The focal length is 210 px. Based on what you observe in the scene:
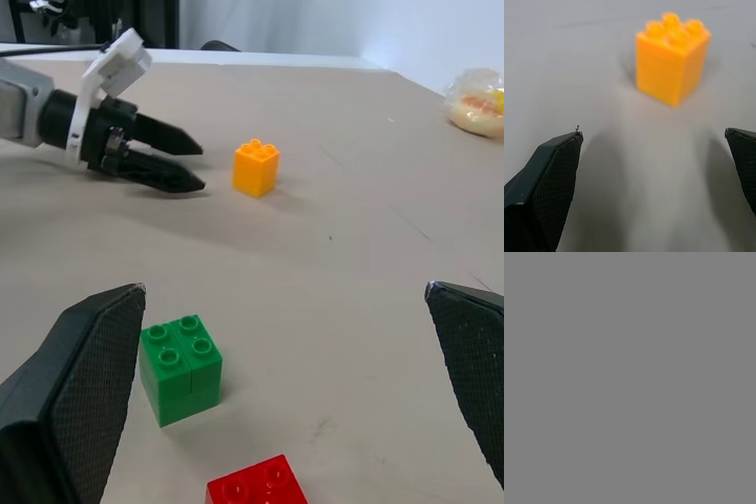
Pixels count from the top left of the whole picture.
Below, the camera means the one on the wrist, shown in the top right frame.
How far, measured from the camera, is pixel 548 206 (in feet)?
0.21

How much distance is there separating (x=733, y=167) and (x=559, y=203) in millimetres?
78

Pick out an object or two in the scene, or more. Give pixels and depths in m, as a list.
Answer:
- cube (672, 54): 0.100 m

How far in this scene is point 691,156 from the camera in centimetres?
10.3

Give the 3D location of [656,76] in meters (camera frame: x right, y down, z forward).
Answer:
(0.015, -0.027, 0.114)

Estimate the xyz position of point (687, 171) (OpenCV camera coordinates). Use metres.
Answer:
(0.027, 0.022, 0.098)

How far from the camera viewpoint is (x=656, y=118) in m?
0.12

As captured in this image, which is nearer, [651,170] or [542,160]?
[542,160]

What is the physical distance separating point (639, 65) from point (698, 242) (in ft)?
0.30

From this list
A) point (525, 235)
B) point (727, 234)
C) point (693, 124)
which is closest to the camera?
point (525, 235)

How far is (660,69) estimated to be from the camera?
0.11 m

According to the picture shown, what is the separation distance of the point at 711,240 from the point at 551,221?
6.0cm

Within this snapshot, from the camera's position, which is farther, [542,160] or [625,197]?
[625,197]

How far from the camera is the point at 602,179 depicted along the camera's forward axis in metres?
0.10

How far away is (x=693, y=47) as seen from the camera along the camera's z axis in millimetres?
100

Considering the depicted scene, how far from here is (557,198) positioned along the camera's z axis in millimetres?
69

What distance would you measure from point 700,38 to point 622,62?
0.197 ft

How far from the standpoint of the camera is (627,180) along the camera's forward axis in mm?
96
